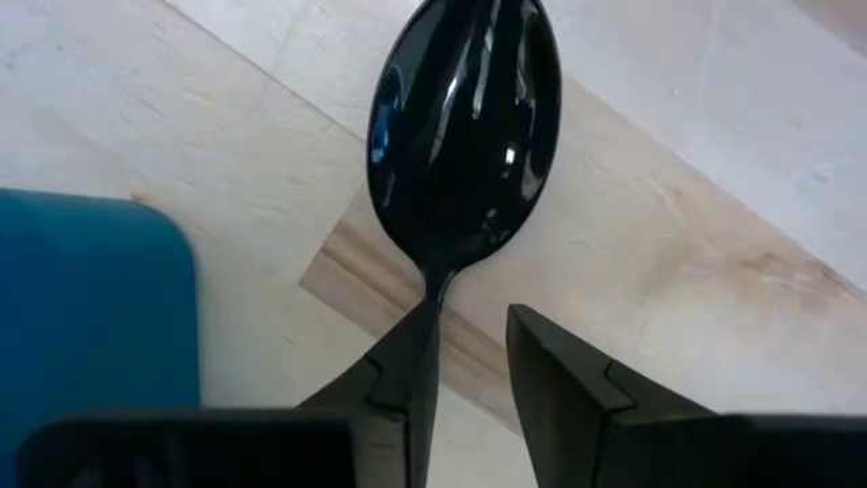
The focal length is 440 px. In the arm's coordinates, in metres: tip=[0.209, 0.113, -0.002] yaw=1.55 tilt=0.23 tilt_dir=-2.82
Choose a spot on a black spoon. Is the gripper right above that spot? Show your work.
Black spoon: pixel (466, 129)
Going straight down, the gripper lands at: (475, 306)
Offset right in the image: about -0.002 m
Offset up in the image: about 0.046 m
Image right, in the arm's axes = (cos(yaw), sin(yaw)) = (cos(1.55), sin(1.55)) = (0.021, 1.000)
Image up, in the arm's axes = (-sin(yaw), cos(yaw)) = (-1.000, 0.021)
Move = offset right * image right + offset up * image up = -0.002 * (0.021, 1.000) + 0.046 * (-1.000, 0.021) = (-0.046, -0.001) m
Target = tip + move = (0.209, 0.113) + (-0.046, -0.001) = (0.163, 0.112) m
Length of the move = sqrt((-0.046)^2 + (-0.001)^2) = 0.046 m
Lined up (within 0.02 m)? 0.046 >= 0.02, so no
